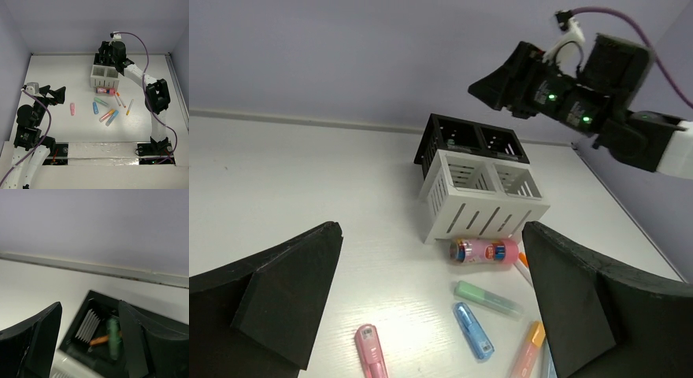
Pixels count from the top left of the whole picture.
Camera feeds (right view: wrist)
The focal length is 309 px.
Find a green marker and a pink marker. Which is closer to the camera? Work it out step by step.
Green marker: at (487, 298), depth ≈ 49.0 cm
Pink marker: at (371, 350), depth ≈ 38.5 cm
Depths: 38.5 < 49.0
Answer: pink marker
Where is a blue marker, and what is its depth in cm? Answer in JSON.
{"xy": [472, 332], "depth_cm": 44.6}
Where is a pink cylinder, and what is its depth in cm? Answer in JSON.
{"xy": [484, 250], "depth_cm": 52.1}
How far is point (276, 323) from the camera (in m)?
0.09
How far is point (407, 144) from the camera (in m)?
0.72
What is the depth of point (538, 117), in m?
0.92
